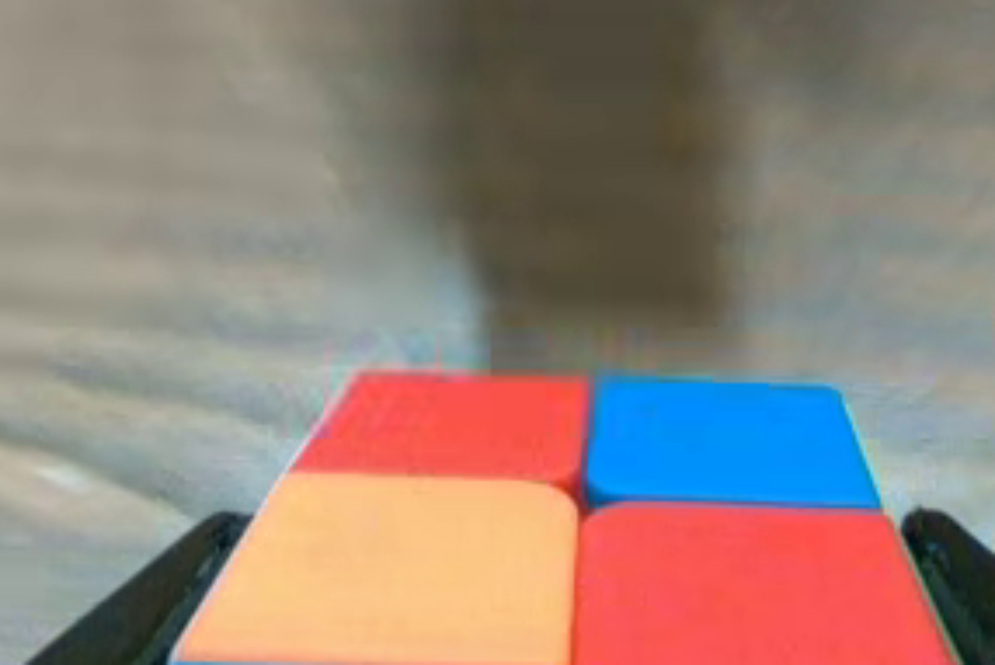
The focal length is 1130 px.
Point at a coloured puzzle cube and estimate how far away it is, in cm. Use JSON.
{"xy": [457, 645], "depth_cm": 7.0}
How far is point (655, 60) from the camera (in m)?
0.17
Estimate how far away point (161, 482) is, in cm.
17.8
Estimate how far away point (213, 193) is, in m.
0.17
